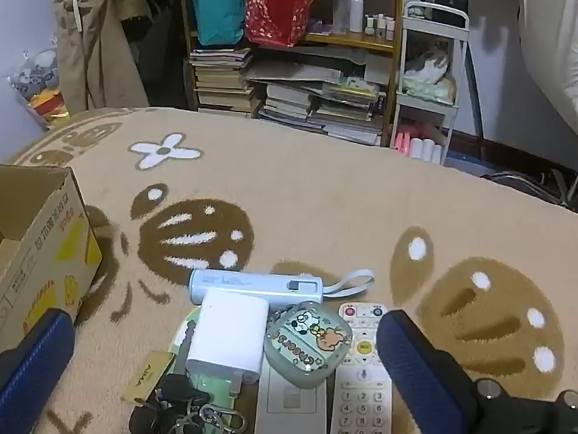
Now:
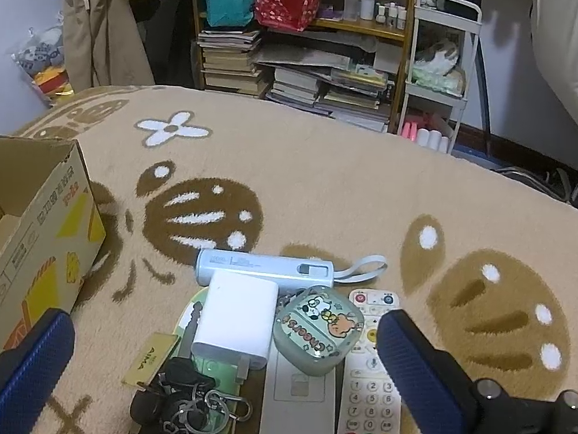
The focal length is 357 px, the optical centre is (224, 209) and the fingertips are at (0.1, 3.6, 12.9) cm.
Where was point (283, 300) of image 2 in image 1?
[274, 317]
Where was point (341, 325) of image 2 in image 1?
[329, 339]
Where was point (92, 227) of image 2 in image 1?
[89, 251]
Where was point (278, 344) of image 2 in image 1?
[269, 359]
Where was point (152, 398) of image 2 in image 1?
[150, 413]
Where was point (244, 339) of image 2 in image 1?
[236, 355]
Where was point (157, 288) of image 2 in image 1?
[153, 308]
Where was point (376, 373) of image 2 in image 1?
[367, 384]
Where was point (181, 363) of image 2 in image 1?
[177, 380]
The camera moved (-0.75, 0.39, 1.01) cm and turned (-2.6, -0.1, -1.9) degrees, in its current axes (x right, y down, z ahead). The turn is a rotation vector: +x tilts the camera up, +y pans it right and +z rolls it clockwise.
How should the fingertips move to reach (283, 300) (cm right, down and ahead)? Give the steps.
In image 1: (274, 317)
Lens distortion: small
With the camera's turn undone = (274, 317) rotated by (2.6, 0.1, 1.9) degrees = (271, 301)
Shift in x = 271 - 283 = -12 px
Pixels from centre = 271 - 224 = 47 px
Depth = (focal length * move right - pixels from centre * move ahead) / shift = (357 * (-0.75) - 47 * 1.01) / (-12) = (-267.75 - 47.47) / (-12) = -315.22 / (-12) = 26.3 cm
Right of the camera ~ 4.5 cm
Down from the camera ~ 6.9 cm
Offset = (right, down, depth) - fingertips = (4.5, 6.9, 26.3) - (0.1, 3.6, 12.9) = (4.4, 3.3, 13.4) cm
Would the fingertips close on that exact spot? no
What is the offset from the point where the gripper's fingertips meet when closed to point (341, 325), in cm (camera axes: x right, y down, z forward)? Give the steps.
In image 1: (329, 339)
Lens distortion: significant, but it mostly cancels in the depth
With the camera's turn undone = (329, 339) rotated by (2.6, 0.1, 1.9) degrees = (324, 324)
Shift in x = 324 - 341 = -17 px
Pixels from centre = 324 - 224 = 100 px
Depth = (focal length * move right - pixels from centre * move ahead) / shift = (357 * (-0.75) - 100 * 1.01) / (-17) = (-267.75 - 101) / (-17) = -368.75 / (-17) = 21.7 cm
Right of the camera ~ 7.7 cm
Down from the camera ~ 7.6 cm
Offset = (right, down, depth) - fingertips = (7.7, 7.6, 21.7) - (0.1, 3.6, 12.9) = (7.6, 4.0, 8.8) cm
Would the fingertips close on that exact spot? no
